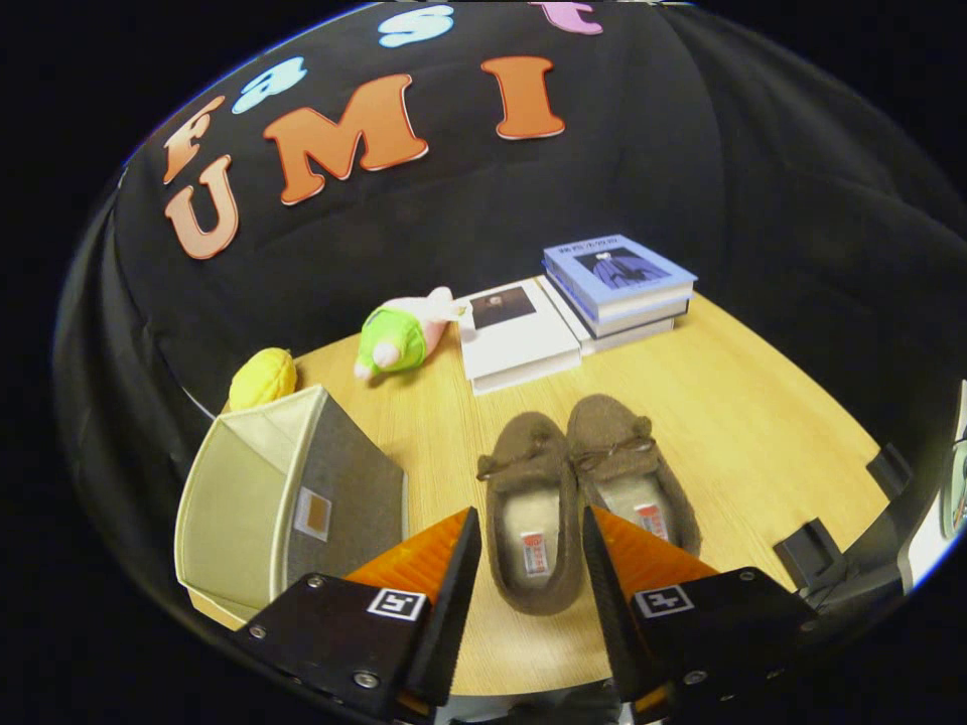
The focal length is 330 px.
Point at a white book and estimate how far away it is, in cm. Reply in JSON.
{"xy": [520, 345], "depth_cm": 45.7}
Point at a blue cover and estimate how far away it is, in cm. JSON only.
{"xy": [609, 270], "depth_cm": 46.3}
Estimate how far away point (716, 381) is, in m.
0.382
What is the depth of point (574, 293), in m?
0.471
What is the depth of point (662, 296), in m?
0.414
